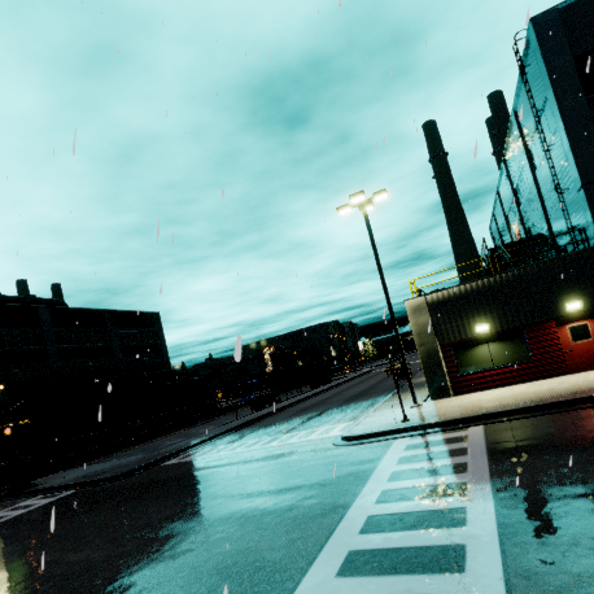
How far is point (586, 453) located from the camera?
8534mm

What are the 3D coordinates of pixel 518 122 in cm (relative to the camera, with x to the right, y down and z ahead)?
(1319, -1016, 2623)

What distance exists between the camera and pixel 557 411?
40.7ft

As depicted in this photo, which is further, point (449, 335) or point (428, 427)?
point (449, 335)

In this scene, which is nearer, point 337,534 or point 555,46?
point 337,534

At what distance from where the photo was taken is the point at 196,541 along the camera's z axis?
8.67 meters

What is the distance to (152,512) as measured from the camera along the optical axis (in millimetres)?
11966

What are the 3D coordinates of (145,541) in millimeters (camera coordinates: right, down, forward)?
(-3681, 5997, 9469)

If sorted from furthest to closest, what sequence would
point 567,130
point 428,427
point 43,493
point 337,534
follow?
point 43,493
point 567,130
point 428,427
point 337,534

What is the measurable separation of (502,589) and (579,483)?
357cm

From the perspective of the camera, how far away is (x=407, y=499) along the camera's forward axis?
8.24 m

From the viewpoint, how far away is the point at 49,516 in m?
14.9

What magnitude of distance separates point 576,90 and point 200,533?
70.4ft

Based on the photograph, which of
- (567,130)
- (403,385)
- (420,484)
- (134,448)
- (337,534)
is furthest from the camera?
(134,448)

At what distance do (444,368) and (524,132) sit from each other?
16.0 metres

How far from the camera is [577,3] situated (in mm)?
18611

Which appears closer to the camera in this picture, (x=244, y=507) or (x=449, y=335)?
(x=244, y=507)

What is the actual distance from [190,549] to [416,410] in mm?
11846

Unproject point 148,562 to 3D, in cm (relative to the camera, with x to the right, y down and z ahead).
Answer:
(-312, 560, 811)

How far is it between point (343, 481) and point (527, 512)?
197 inches

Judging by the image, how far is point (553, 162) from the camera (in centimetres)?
2024

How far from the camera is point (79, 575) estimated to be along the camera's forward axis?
8.27 m

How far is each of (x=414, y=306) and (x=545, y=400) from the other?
743 centimetres
